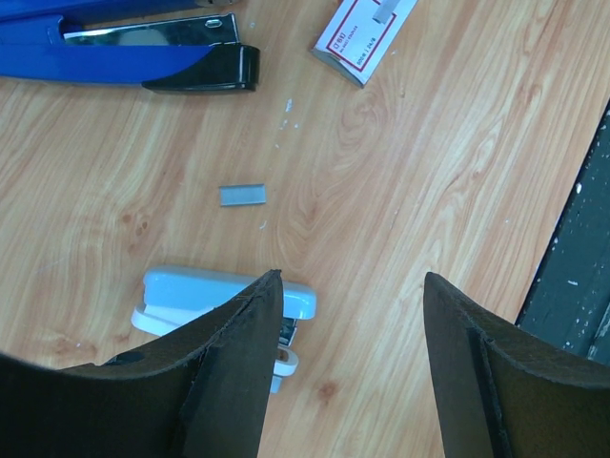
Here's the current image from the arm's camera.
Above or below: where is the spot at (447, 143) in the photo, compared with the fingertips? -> Above.
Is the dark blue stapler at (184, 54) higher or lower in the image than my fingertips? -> Higher.
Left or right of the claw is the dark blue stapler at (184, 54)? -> Left.
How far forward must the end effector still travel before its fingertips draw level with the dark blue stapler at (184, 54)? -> 5.6 inches.
